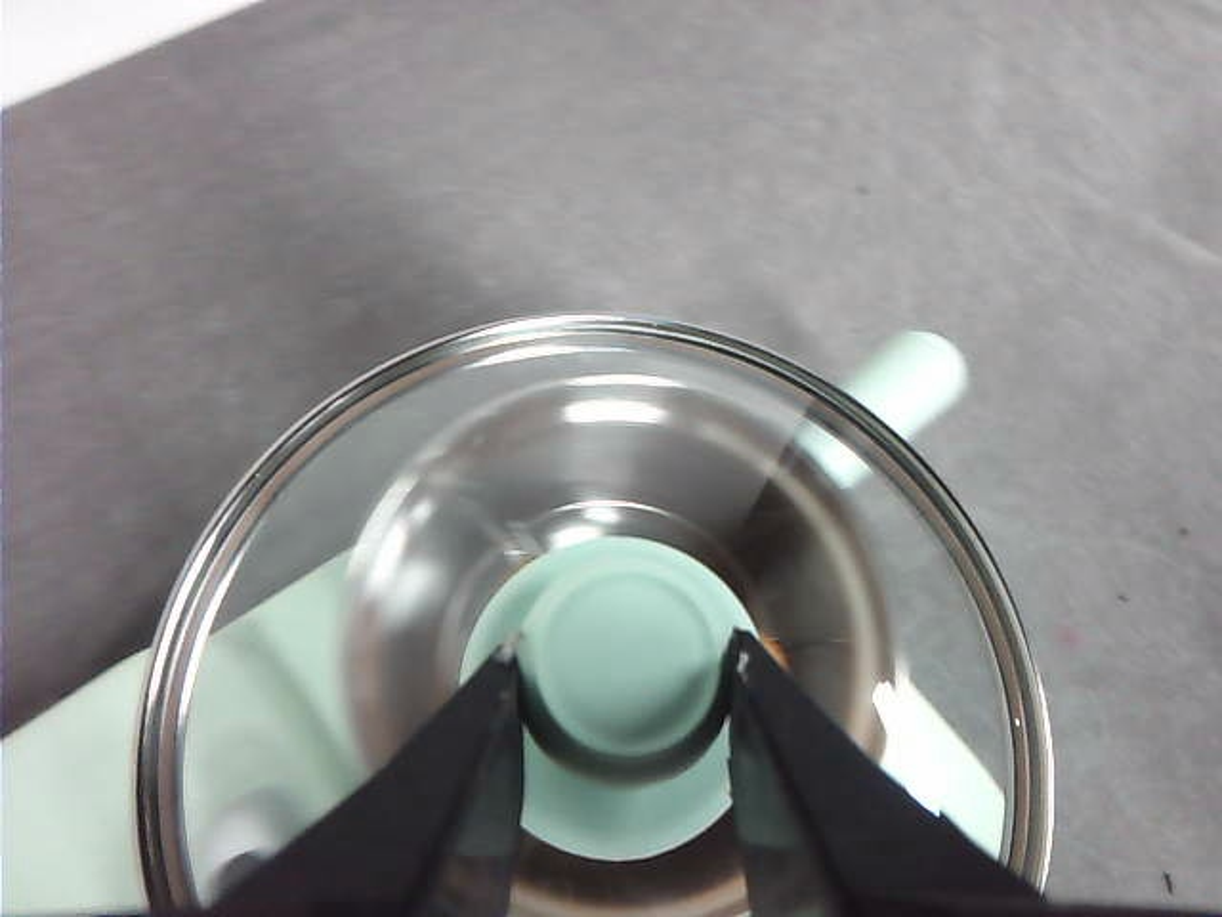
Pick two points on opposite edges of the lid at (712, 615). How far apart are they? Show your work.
True span: about 15.2 cm
Edges: (165, 615), (1014, 615)
Apparent span = 1014 - 165 = 849 px
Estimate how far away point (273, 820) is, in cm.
23.1
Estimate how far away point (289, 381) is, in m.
0.40
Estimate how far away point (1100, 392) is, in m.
0.46
